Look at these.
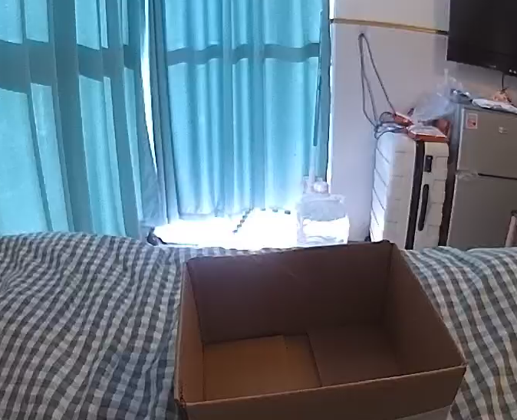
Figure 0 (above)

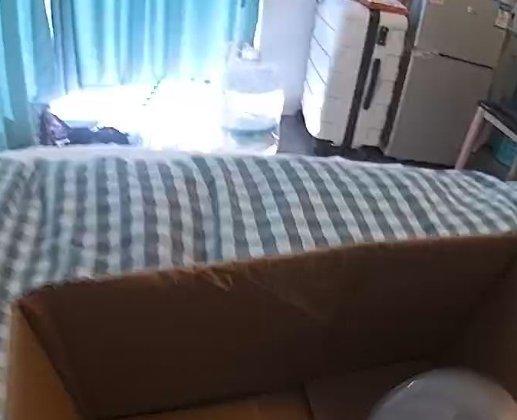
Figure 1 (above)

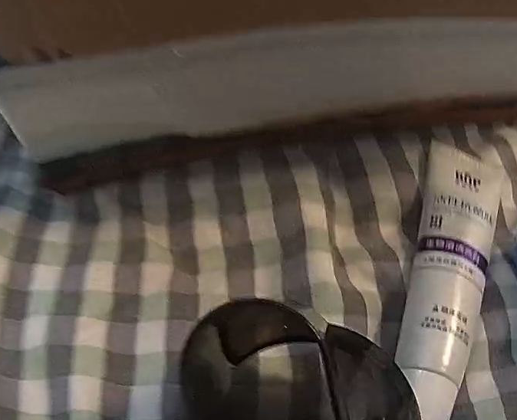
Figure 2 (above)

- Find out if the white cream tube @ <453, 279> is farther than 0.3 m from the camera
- No.
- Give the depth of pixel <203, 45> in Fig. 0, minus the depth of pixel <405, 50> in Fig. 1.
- 0.4 m.
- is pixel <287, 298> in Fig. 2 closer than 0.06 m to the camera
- No.
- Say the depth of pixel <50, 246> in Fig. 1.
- 0.3 m.
